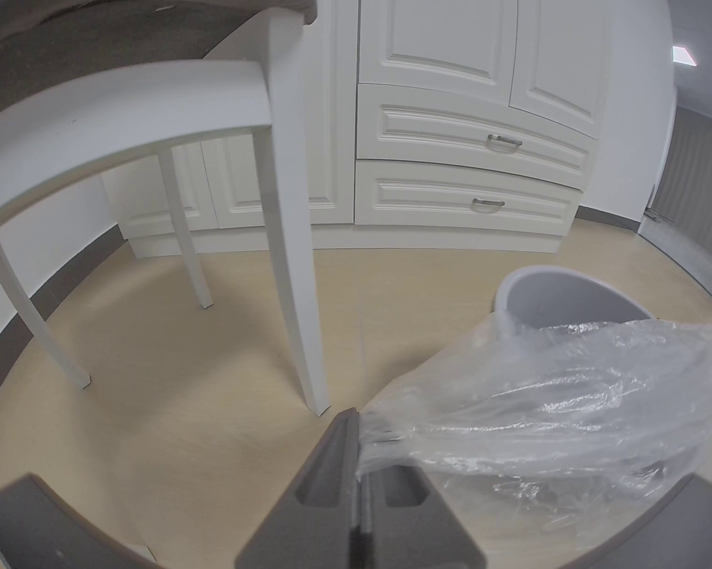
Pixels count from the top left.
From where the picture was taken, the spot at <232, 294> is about 0.54 m away.
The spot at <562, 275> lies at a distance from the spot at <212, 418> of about 0.50 m.
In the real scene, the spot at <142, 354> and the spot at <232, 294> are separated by 0.24 m, point to point.
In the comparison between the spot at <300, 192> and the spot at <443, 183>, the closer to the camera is the spot at <300, 192>.
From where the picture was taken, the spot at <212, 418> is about 0.30 m away.
